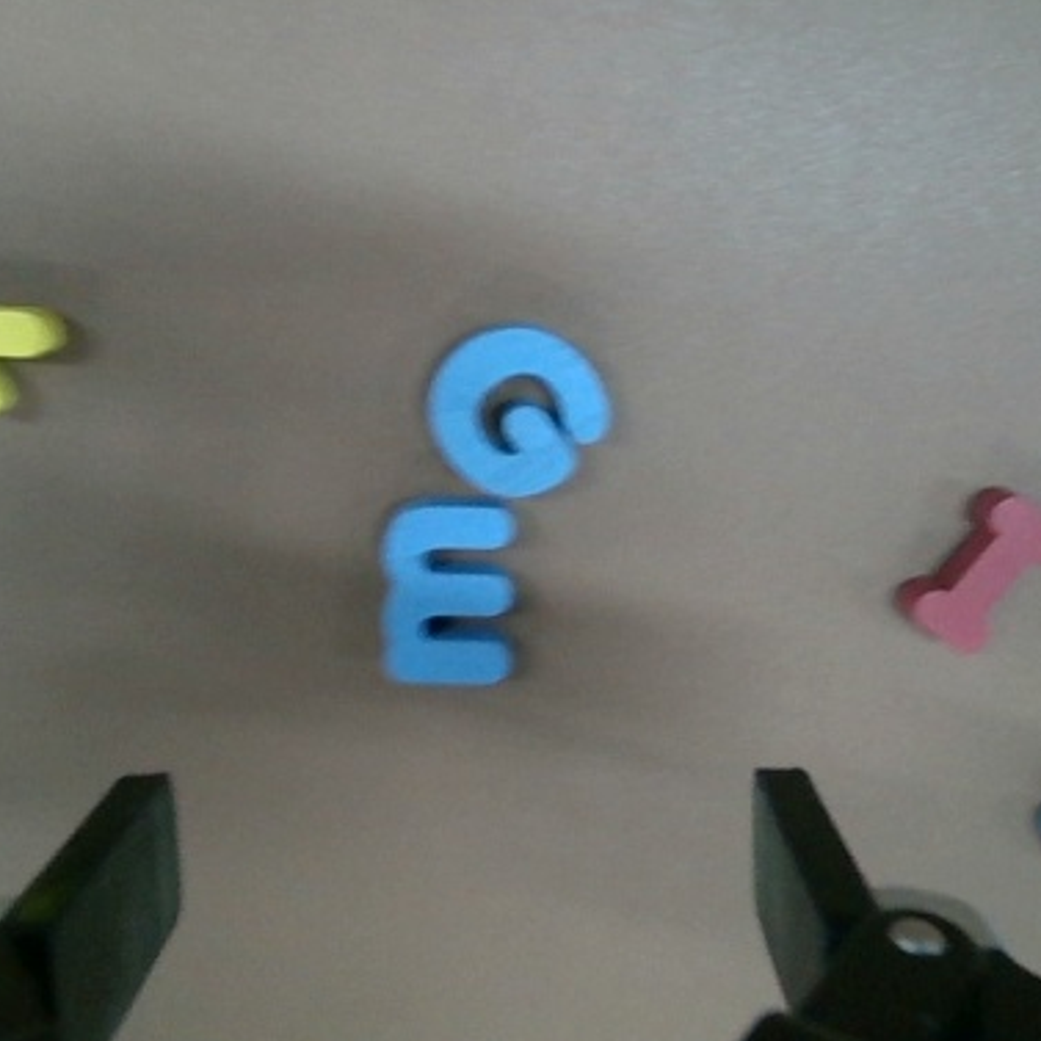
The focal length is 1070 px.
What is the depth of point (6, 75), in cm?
19.3
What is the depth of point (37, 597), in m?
0.212
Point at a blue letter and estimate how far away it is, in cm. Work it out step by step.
Pixel: (526, 459)
Edge pixels: (456, 349), (575, 469)
Size in the image = sqrt((575 - 456)^2 + (469 - 349)^2) = 169 px
Physical size: about 3.2 cm
Depth = focal length * physical size / size in the image = 1070 * 3.2 / 169 = 20.3 cm
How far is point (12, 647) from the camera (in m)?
0.214
